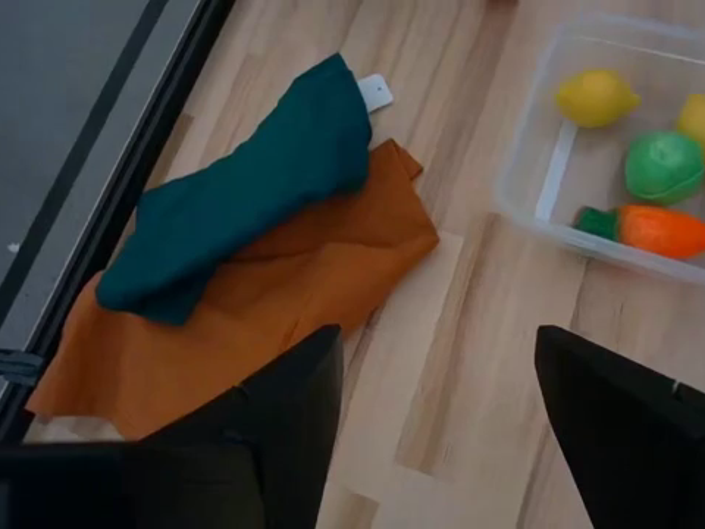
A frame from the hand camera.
Input: How much is the distance from the tupperware at [550, 169] to the surface at [435, 194]?
(A) 0.04 metres
(B) 0.09 metres
(C) 0.44 metres
(D) 0.20 metres
Output: (B)
Input: So is the surface at [486, 376] further from the camera than 0.77 metres, would you say?
(A) No
(B) Yes
Output: (A)
Input: the depth at the surface at [497, 472]?
(A) 0.32 metres
(B) 0.15 metres
(C) 0.22 metres
Output: (A)
Input: how about the tupperware at [550, 169], is it farther than 0.78 metres from the camera
(A) No
(B) Yes
Output: (A)
Input: In this photo, does the surface at [620, 351] lie less than 0.1 metres from the point the shot was taken from?
(A) Yes
(B) No
Output: (B)
